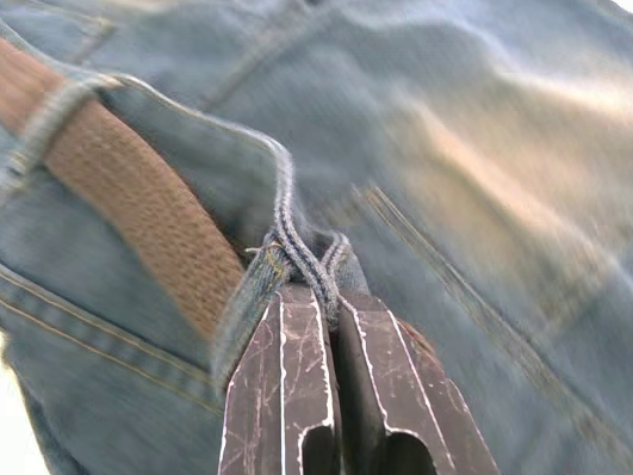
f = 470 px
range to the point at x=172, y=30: 0.259 meters
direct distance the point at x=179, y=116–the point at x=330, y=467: 0.130 meters
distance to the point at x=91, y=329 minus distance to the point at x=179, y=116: -0.025 meters
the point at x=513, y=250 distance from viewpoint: 0.195 meters
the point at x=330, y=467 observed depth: 0.057 meters
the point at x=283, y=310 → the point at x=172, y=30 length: 0.236 meters
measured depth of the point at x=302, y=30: 0.258 meters
